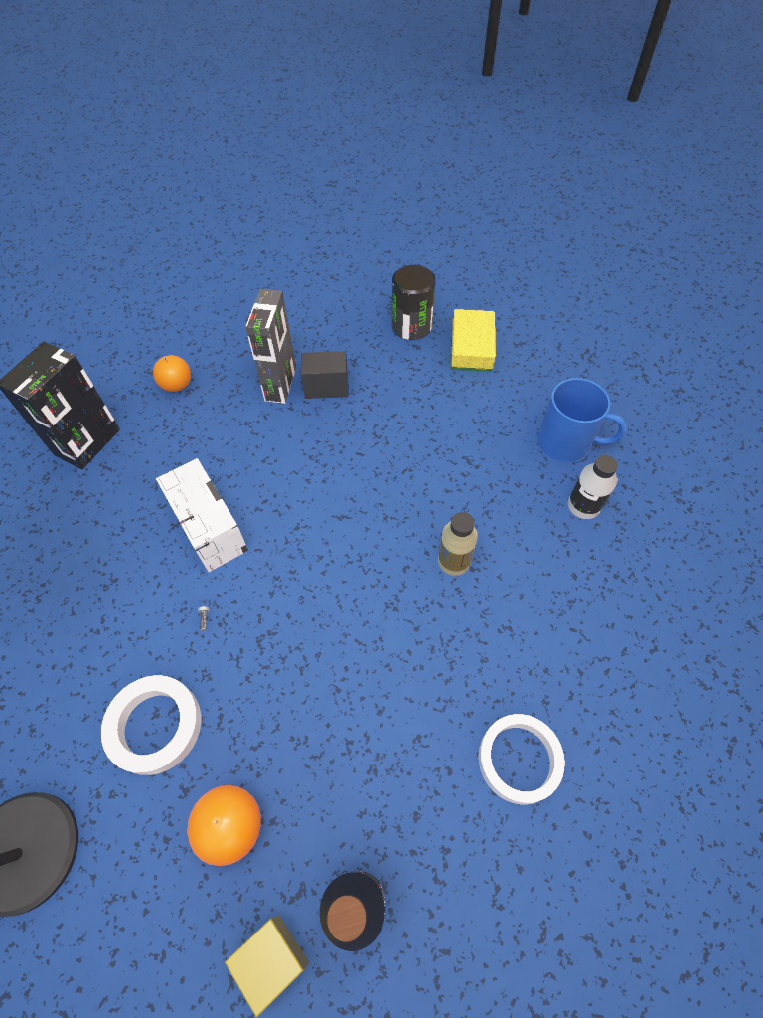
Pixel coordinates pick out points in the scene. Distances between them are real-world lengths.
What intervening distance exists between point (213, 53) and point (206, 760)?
1.83m

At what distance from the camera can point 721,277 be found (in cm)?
118.6

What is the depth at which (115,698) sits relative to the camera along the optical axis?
76.1 centimetres

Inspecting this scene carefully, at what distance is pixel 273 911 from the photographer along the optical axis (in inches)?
26.24

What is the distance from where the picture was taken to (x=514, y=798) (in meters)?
0.70

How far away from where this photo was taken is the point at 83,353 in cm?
109.6

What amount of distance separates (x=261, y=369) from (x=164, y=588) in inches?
14.59

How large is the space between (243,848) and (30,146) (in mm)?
1611

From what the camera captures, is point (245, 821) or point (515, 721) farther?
point (515, 721)

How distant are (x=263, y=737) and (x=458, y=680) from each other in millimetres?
258

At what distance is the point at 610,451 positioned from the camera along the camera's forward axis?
977 mm

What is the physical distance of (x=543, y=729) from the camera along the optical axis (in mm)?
738

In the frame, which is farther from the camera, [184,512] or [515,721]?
[184,512]

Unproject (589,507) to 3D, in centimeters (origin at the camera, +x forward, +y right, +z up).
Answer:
(88.6, 30.4, 0.2)

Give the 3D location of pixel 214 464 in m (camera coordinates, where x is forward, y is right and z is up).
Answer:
(0.970, -0.268, 0.071)

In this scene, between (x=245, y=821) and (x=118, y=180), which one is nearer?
(x=245, y=821)

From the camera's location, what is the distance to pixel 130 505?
0.93 metres
